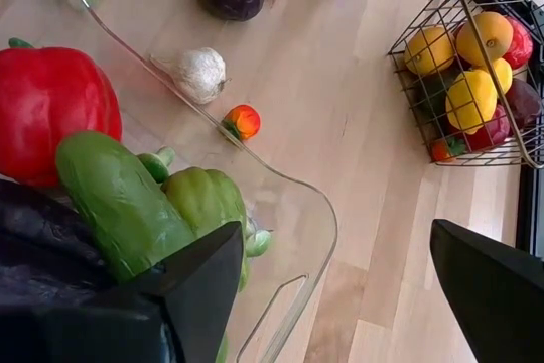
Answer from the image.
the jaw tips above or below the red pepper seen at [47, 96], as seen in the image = below
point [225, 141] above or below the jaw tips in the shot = above
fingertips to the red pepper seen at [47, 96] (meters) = 0.193
